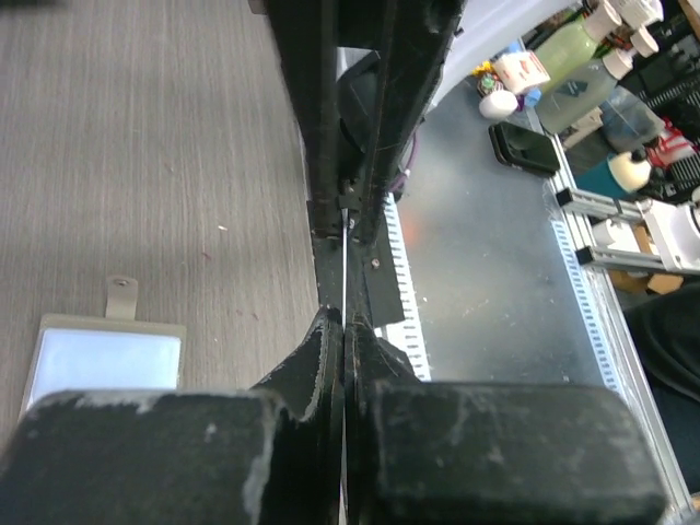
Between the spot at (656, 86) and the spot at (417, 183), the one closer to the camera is the spot at (417, 183).
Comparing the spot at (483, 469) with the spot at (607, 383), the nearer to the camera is the spot at (483, 469).
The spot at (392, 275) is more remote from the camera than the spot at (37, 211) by 16.3 centimeters.
